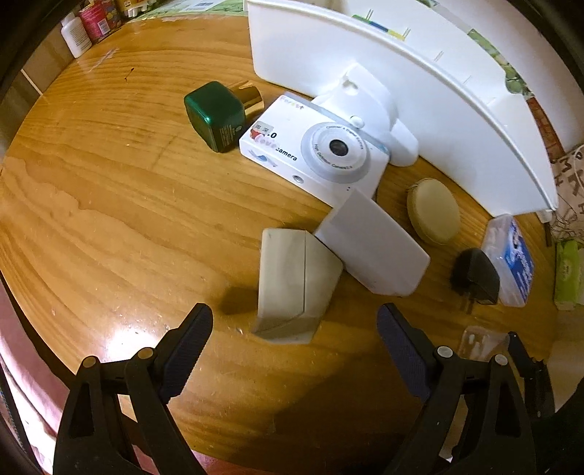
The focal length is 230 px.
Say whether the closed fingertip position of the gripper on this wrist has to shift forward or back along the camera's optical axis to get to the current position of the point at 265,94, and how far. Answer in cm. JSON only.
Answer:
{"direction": "forward", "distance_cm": 2.2}

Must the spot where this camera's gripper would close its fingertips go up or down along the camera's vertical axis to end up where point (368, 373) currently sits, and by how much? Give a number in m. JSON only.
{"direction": "down", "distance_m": 0.056}

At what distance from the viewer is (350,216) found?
0.096m

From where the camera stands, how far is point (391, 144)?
0.134 metres

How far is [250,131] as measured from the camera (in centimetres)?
12.3

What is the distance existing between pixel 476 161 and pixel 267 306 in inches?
7.27

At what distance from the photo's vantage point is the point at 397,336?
8.5 cm

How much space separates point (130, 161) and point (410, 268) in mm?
199

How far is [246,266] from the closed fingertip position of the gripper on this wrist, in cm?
3.4

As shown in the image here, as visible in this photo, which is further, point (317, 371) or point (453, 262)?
point (453, 262)

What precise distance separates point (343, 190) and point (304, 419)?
0.156 meters

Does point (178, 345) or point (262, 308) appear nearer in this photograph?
point (178, 345)

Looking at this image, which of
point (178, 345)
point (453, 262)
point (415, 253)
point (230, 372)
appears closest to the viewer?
point (178, 345)

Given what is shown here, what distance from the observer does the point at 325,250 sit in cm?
11.3

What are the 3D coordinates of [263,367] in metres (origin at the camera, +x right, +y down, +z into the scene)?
(-0.018, 0.077, 0.124)

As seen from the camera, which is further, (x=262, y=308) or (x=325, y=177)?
(x=325, y=177)

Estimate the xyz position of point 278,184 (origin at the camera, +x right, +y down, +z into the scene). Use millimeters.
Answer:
(-9, -39, 143)

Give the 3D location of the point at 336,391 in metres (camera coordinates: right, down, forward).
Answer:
(0.030, 0.101, 0.128)

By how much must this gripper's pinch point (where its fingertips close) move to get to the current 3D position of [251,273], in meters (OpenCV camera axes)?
(-0.024, -0.017, 0.002)

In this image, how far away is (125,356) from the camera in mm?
110

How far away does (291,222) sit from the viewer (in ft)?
0.460

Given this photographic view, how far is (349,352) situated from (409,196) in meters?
0.118

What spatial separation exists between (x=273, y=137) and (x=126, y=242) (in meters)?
0.119

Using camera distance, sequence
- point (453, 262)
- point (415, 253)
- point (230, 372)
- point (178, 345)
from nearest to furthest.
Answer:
point (178, 345), point (415, 253), point (230, 372), point (453, 262)

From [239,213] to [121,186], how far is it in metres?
0.097

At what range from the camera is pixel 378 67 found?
0.098 meters

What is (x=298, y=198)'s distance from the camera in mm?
143
